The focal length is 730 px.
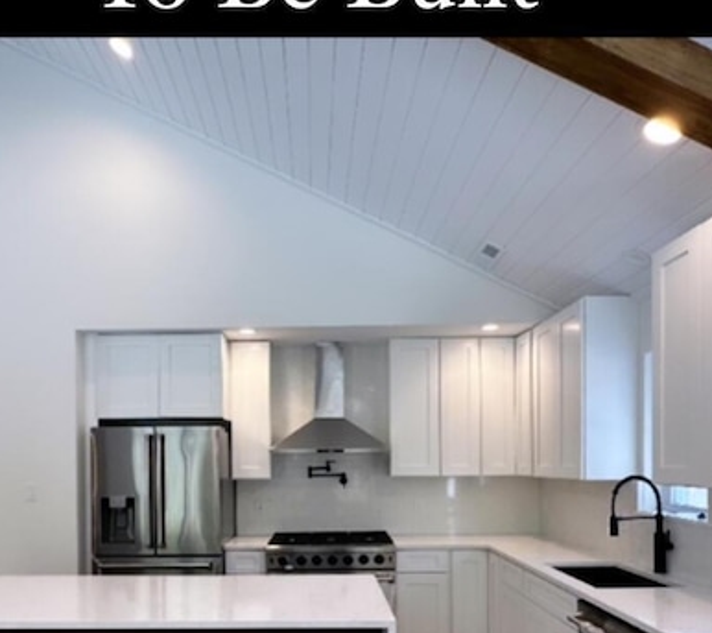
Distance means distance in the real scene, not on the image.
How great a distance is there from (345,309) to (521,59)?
2311mm

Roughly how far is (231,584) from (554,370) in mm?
2291

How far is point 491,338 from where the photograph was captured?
17.0 ft

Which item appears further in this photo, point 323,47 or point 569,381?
point 569,381

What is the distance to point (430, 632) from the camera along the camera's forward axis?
469cm

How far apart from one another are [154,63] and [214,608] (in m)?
2.98

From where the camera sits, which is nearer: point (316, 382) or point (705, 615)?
point (705, 615)

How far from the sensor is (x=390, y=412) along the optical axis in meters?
5.21

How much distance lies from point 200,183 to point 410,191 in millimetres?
1469

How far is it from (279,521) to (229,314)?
163 centimetres

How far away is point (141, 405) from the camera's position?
471 centimetres

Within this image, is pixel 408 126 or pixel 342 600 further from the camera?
pixel 408 126

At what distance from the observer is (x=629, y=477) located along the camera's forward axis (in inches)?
147

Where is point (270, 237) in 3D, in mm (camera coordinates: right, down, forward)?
(-565, -509, 4777)

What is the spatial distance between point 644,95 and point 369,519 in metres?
3.77

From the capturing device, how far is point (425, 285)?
4.80 m

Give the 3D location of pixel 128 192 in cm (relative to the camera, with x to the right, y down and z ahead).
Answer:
(-149, -80, 476)

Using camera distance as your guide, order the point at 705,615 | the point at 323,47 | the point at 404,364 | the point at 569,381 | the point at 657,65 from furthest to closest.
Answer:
the point at 404,364 → the point at 569,381 → the point at 323,47 → the point at 705,615 → the point at 657,65

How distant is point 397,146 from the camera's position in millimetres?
3770

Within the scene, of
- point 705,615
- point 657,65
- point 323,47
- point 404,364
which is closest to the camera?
point 657,65

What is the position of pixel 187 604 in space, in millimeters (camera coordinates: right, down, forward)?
(-679, 1157, 2818)

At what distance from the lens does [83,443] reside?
15.2 feet

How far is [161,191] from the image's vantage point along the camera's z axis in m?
4.78
